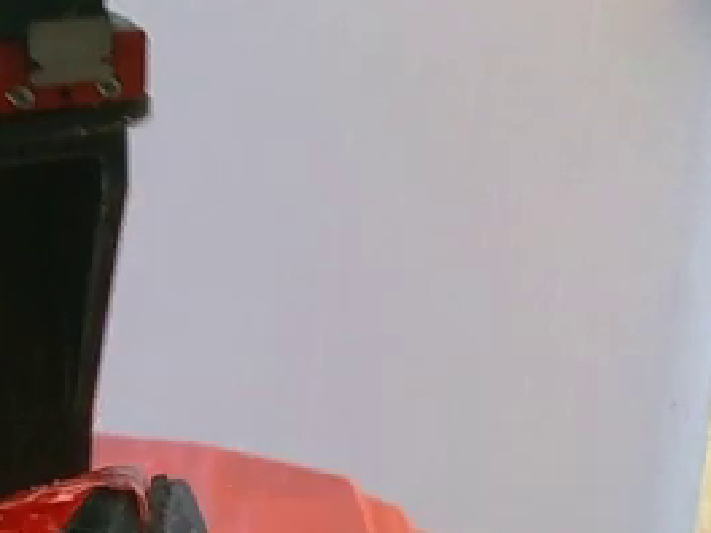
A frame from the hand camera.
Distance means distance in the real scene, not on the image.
The spot at pixel (x=478, y=332) lies at a distance from the spot at pixel (x=144, y=235) of about 21.8 centimeters.
The spot at pixel (x=300, y=25) has a depth from the camera of 65.0 centimeters.
Along the camera's viewing axis, the spot at pixel (x=292, y=208) is 65.0 centimeters out.
In the real scene, the spot at pixel (x=300, y=25) and the spot at pixel (x=136, y=515) are separated by 55.9 centimeters, point to point.
The spot at pixel (x=529, y=423) lies at a distance from the spot at pixel (x=30, y=267) of about 57.5 centimeters.
